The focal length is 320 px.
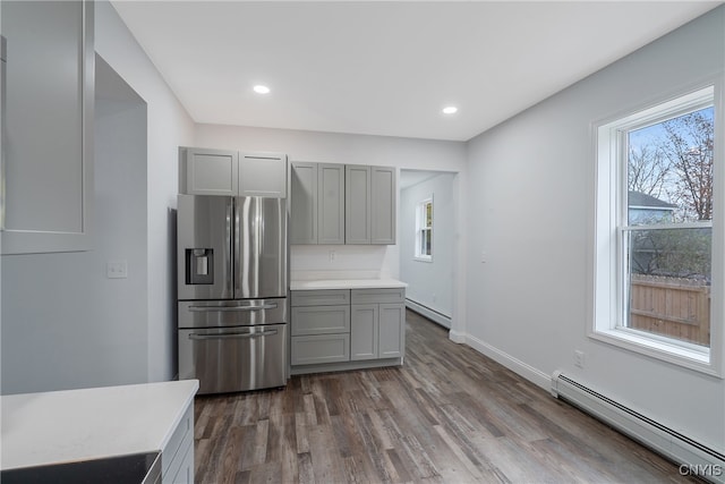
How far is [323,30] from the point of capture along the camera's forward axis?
201 centimetres

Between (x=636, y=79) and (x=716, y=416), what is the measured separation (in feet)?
6.93

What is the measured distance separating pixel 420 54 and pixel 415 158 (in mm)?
1912

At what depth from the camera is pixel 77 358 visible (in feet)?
6.97

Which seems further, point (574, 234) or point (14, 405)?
point (574, 234)

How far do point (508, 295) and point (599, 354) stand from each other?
107 centimetres

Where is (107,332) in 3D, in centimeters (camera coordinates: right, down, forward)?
(-172, 61, 218)

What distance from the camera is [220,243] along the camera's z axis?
2.77 meters

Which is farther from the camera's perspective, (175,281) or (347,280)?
(347,280)

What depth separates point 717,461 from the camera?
5.68 ft

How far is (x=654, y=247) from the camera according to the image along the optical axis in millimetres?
2264

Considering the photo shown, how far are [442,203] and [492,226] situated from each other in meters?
1.38

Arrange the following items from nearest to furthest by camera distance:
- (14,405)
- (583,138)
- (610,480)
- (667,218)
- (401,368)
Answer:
(14,405) < (610,480) < (667,218) < (583,138) < (401,368)

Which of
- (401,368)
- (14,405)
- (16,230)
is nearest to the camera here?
(16,230)

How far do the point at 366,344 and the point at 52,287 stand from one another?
8.31ft

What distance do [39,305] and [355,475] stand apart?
7.32 feet

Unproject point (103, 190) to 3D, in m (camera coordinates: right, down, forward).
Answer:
(-1.79, -0.35, 2.24)

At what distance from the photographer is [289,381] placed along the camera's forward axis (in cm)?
315

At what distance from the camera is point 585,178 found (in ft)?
8.48

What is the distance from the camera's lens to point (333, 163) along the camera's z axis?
3.57m

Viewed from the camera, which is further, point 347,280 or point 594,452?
point 347,280

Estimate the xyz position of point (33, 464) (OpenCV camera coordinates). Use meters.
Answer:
(-0.73, 0.49, 0.72)

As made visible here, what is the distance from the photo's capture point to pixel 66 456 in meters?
0.75
